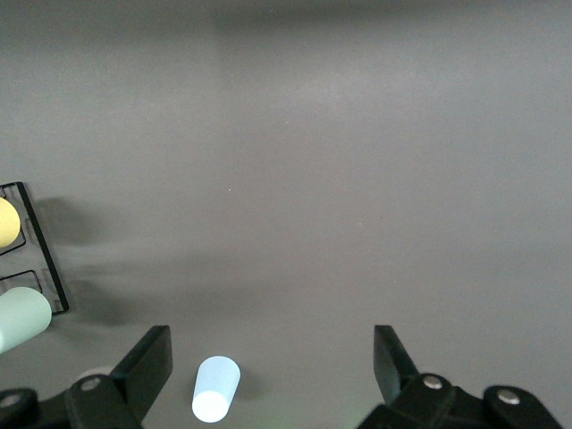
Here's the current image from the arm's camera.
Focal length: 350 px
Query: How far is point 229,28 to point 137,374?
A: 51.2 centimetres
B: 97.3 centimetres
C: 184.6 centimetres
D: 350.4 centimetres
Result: A: 51.2 centimetres
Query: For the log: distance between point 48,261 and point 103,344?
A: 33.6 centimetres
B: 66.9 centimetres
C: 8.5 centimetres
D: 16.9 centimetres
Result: D: 16.9 centimetres
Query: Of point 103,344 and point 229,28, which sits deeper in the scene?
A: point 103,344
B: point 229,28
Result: A: point 103,344
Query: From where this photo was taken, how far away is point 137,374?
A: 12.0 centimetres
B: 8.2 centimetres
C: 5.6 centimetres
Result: A: 12.0 centimetres
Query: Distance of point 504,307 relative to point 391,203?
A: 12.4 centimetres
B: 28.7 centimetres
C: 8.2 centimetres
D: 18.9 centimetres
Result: B: 28.7 centimetres
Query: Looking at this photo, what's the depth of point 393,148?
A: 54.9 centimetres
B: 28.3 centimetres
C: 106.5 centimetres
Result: A: 54.9 centimetres
